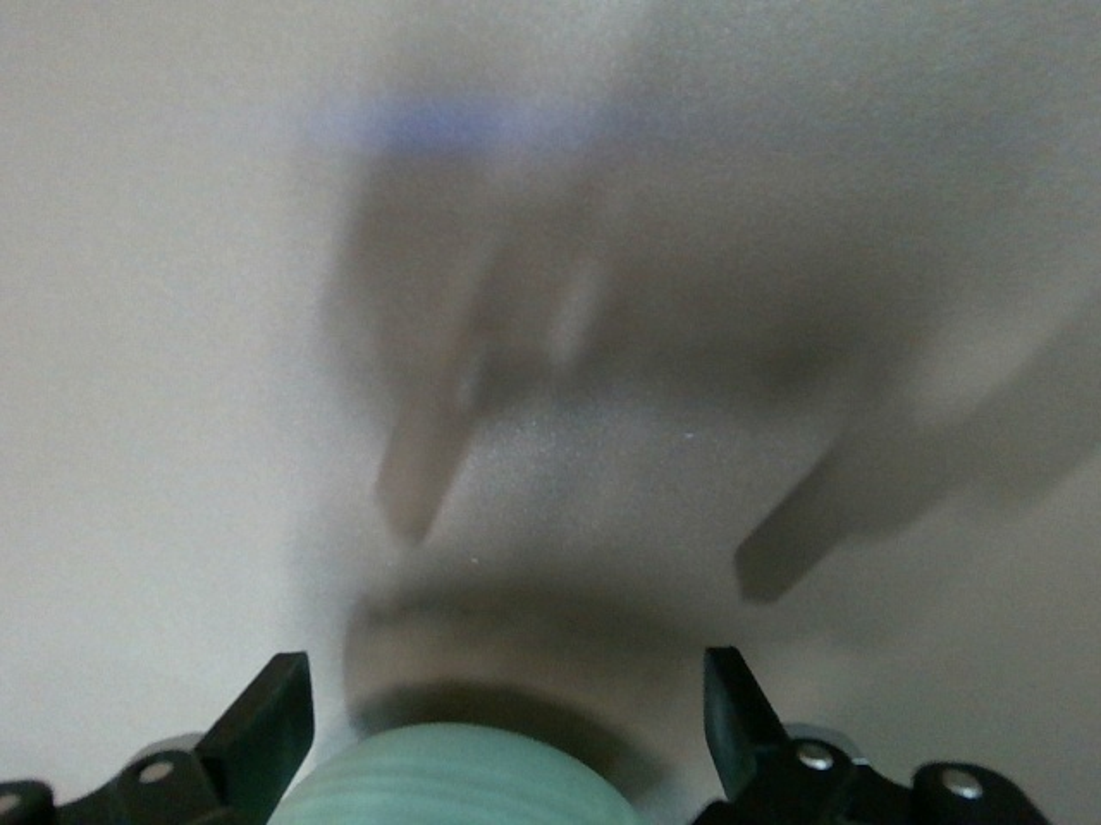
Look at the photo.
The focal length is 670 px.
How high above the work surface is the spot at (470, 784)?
around 0.034m
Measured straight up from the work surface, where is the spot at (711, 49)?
around 0.000m
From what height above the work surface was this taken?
around 0.122m
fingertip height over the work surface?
around 0.016m
